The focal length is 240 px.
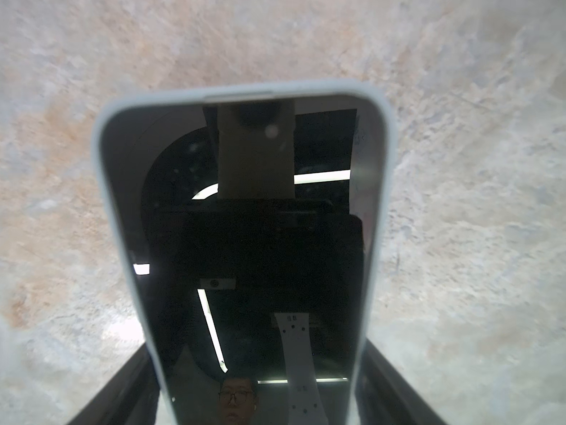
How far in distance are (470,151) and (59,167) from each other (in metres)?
0.154

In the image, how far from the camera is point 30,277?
8.9cm

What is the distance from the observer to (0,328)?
0.093m

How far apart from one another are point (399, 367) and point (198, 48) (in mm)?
158

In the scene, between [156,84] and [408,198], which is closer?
[156,84]

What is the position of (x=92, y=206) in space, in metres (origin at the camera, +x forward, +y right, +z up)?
(0.086, -0.074, 0.002)

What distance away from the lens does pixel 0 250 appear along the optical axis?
0.085m

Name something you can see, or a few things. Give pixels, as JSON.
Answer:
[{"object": "pale grey-blue phone case", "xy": [104, 118]}]

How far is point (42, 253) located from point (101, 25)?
0.083 meters

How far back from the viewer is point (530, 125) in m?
0.102

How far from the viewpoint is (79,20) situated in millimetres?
70

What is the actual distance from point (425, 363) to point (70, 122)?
0.600 ft

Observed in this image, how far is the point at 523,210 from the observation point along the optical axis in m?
0.111

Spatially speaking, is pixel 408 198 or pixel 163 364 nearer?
pixel 163 364

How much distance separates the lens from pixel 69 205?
0.276 feet

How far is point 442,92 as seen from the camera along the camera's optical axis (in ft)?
0.307

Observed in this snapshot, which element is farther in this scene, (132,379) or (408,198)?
(408,198)

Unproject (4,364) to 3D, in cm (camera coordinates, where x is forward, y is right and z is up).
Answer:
(9.8, -13.0, -6.7)
